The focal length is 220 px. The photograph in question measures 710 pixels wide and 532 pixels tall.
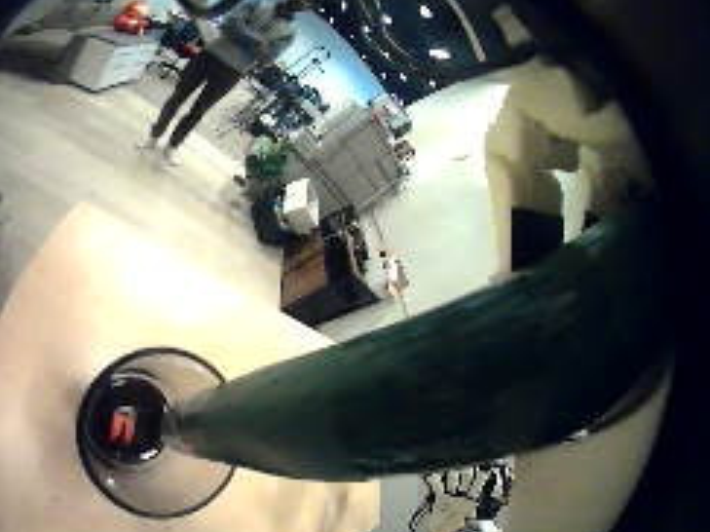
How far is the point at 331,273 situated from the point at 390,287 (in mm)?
460

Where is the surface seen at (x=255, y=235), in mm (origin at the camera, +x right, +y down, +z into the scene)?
(-882, -309, 1868)

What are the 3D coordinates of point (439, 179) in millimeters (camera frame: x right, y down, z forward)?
(877, -871, 2211)

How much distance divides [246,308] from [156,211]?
3.962ft

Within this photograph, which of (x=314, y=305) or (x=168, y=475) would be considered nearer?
(x=168, y=475)

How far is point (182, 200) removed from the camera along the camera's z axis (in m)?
1.259

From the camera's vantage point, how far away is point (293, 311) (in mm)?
1712

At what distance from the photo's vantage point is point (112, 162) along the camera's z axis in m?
0.800

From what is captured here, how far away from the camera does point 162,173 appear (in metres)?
1.168

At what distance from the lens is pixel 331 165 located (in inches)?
78.98

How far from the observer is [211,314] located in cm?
38.0

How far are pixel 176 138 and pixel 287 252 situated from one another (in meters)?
1.432

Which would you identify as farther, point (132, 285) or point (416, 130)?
point (416, 130)

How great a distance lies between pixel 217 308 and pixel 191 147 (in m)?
2.094

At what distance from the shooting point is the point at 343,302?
1.733m

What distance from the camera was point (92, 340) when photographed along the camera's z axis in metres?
0.148

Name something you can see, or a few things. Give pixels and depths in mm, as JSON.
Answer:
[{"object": "dark round vase", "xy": [153, 434], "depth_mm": 126}]

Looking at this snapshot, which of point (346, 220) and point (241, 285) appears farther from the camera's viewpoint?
point (346, 220)
